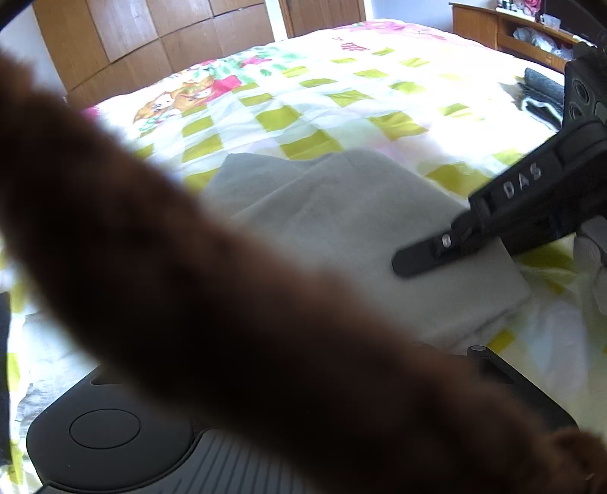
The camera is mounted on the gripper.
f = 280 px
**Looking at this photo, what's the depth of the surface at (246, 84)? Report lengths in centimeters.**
50.5 centimeters

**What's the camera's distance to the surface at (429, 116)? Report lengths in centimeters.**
30.1 centimeters

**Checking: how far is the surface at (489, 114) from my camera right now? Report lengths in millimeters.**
294 millimeters

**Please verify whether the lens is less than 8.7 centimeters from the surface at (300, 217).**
no

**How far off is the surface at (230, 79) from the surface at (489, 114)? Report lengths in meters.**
0.565 meters

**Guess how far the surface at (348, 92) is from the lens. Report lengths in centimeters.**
37.5 centimeters

